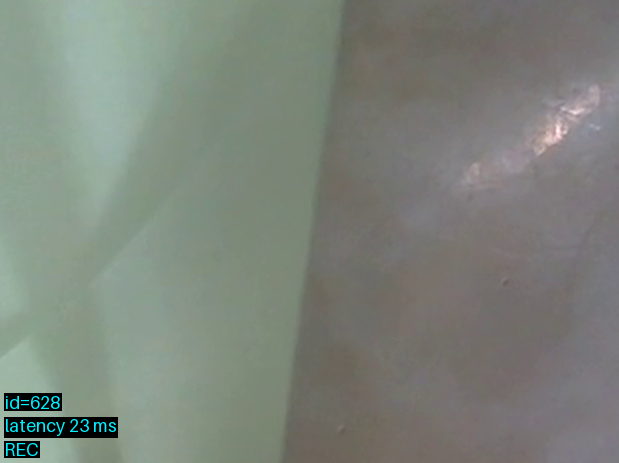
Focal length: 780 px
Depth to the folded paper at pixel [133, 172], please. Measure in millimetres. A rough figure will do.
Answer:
I'd estimate 110 millimetres.
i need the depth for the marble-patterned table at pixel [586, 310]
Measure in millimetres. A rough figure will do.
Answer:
That's 106 millimetres.
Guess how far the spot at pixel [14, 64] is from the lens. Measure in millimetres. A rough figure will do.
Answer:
112 millimetres from the camera.
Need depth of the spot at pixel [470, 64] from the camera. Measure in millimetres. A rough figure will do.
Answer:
I'd say 108 millimetres.
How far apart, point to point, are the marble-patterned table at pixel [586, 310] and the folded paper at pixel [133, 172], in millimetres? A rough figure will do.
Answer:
63 millimetres or so.
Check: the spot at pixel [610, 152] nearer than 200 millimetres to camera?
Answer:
Yes
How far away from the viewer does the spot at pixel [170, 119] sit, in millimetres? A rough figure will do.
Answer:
110 millimetres, roughly.
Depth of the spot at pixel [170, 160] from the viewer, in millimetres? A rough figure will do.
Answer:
I'd say 109 millimetres.
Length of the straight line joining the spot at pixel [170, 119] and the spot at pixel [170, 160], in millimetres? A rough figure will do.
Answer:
Roughly 6 millimetres in a straight line.
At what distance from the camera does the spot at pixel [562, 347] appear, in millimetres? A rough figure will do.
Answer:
Roughly 106 millimetres.
